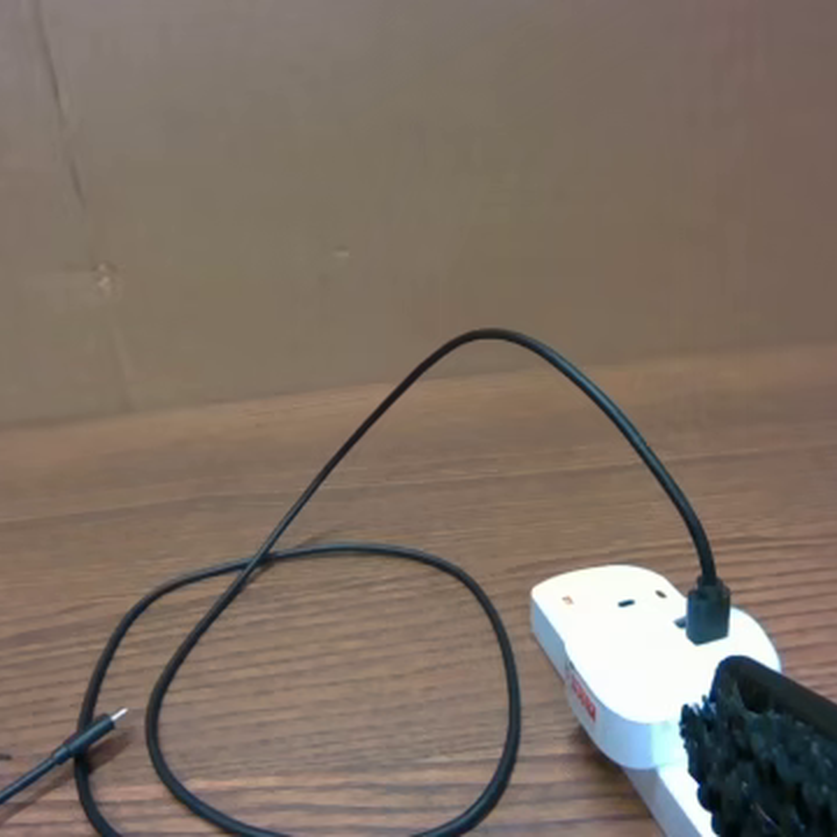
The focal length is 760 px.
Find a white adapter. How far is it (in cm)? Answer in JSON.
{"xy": [635, 670], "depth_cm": 25.8}
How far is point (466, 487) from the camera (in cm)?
47.9
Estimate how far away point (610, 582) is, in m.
0.342
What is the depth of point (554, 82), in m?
0.547
